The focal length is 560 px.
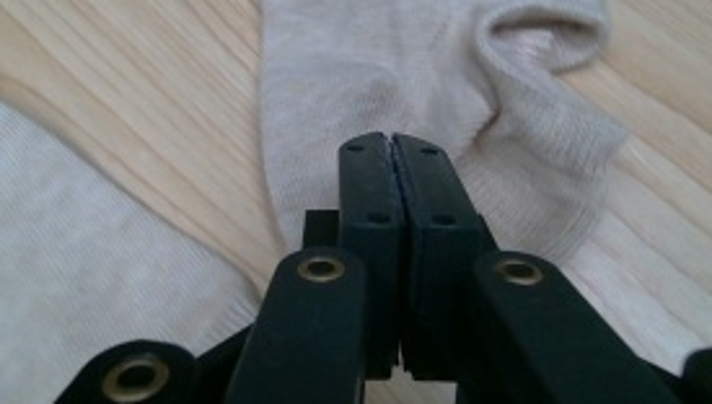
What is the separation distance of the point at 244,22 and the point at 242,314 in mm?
72

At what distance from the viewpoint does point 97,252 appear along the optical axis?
0.108m

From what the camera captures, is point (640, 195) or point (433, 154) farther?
point (640, 195)

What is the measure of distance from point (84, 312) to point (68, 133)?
0.044 metres

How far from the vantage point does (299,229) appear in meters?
0.111

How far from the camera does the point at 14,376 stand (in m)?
0.098

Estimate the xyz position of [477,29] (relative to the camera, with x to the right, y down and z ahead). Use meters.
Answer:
(0.026, -0.038, 0.121)

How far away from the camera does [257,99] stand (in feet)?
0.416

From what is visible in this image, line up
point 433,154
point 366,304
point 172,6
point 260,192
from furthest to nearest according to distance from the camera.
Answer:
point 172,6 > point 260,192 > point 433,154 > point 366,304

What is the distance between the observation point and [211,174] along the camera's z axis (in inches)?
4.74

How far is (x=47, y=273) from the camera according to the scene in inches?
4.12

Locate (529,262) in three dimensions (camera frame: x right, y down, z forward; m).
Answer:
(0.022, 0.008, 0.074)

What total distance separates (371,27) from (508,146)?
4.3cm

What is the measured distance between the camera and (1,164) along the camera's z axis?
112mm

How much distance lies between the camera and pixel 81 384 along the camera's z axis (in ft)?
0.188

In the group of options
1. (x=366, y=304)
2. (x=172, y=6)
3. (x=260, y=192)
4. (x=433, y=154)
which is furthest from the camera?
(x=172, y=6)

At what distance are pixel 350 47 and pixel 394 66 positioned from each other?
0.011 m

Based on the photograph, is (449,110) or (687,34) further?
(687,34)

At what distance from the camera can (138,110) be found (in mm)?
126

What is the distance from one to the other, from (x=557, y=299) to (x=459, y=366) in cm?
1.9

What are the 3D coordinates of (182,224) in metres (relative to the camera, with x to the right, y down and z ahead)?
(-0.036, 0.004, 0.116)

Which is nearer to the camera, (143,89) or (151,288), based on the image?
(151,288)
